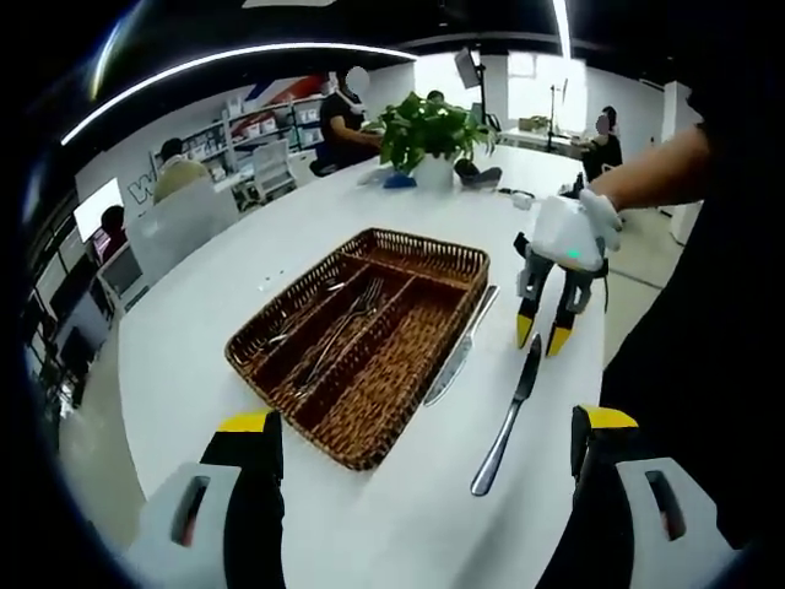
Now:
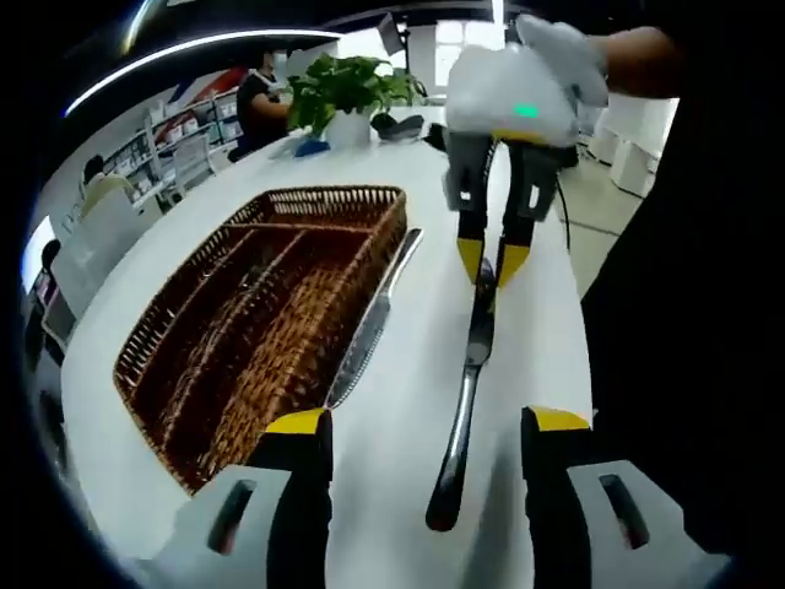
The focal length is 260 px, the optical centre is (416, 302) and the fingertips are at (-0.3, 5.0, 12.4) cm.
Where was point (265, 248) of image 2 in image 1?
[375, 280]
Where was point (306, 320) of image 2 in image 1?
[411, 344]
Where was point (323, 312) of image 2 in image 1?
[432, 343]
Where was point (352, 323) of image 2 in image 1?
[445, 352]
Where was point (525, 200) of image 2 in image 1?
[571, 299]
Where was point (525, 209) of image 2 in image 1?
[571, 305]
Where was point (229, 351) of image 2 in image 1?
[355, 356]
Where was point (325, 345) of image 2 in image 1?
[432, 365]
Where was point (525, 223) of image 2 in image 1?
[569, 315]
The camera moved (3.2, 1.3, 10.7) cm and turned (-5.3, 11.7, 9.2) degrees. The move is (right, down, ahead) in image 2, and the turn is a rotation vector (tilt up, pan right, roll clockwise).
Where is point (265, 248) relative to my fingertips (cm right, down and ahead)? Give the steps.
In image 1: (375, 280)
Lens distortion: too large to triangulate
Estimated depth ≈ 27.4 cm
Right of the camera ≈ -18.6 cm
Down from the camera ≈ -6.6 cm
From the fingertips = (right, down, depth) - fingertips = (-18.6, -6.6, 27.4) - (-0.3, 5.0, 12.4) = (-18.3, -11.6, 15.0) cm
Between the fingers? no
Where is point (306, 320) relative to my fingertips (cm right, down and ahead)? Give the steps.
In image 1: (411, 344)
Lens distortion: too large to triangulate
Estimated depth ≈ 21.7 cm
Right of the camera ≈ -9.9 cm
Down from the camera ≈ 1.7 cm
From the fingertips = (right, down, depth) - fingertips = (-9.9, 1.7, 21.7) - (-0.3, 5.0, 12.4) = (-9.6, -3.3, 9.3) cm
Between the fingers? no
